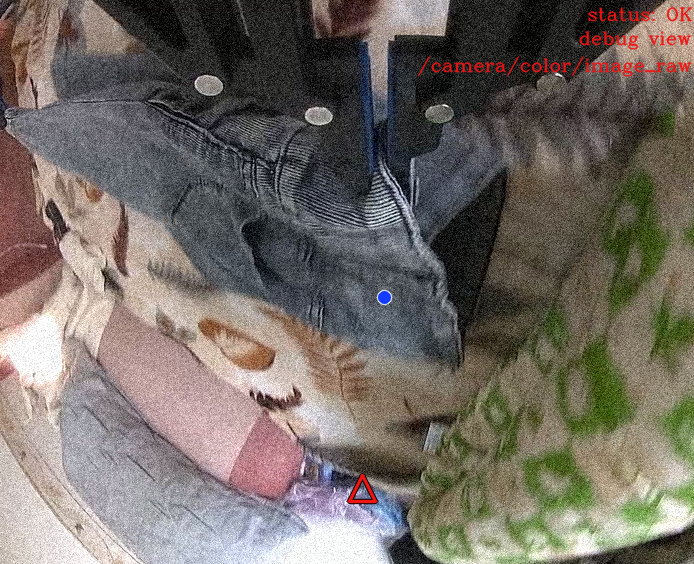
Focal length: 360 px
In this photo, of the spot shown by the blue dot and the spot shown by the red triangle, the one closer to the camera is the spot shown by the blue dot.
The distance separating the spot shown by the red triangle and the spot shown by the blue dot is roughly 0.448 m.
